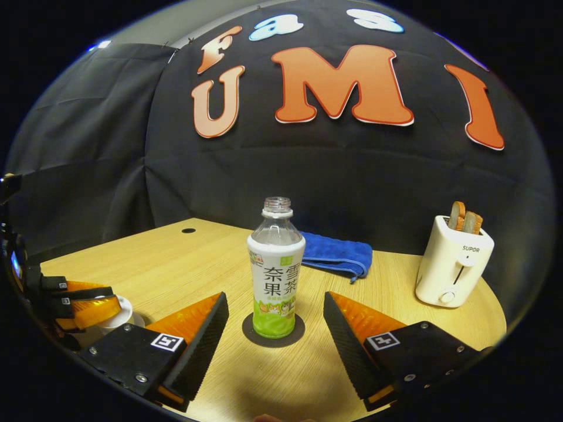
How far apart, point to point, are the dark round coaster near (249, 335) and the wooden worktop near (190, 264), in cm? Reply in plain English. Roughly 26.2 centimetres.
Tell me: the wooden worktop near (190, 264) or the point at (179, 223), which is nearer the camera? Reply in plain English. I'd say the wooden worktop near (190, 264).
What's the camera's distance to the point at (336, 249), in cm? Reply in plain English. I'd say 40.2 centimetres.
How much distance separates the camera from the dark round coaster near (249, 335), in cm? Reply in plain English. Maybe 20.1 centimetres.
